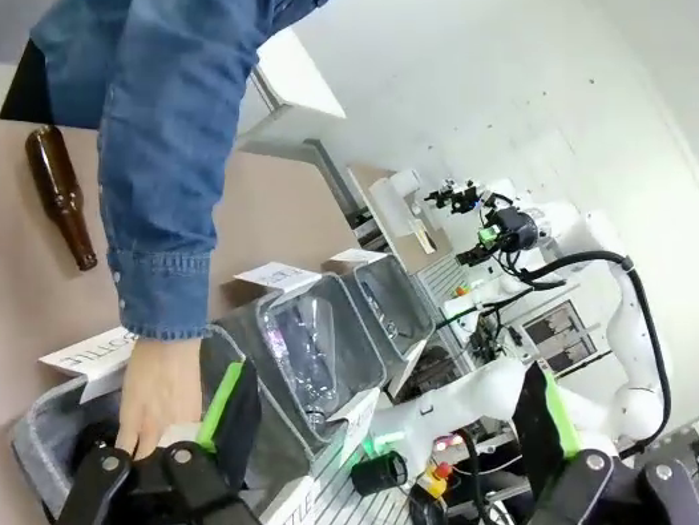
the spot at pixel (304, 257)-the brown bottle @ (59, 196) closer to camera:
brown bottle @ (59, 196)
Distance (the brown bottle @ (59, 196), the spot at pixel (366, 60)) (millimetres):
3395
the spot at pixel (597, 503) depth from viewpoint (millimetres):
81
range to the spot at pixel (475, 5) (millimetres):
3140
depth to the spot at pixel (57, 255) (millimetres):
508
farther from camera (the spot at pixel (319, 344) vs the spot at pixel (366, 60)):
spot at pixel (366, 60)
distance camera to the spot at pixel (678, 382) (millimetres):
2963
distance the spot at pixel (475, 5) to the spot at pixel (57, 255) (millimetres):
3484
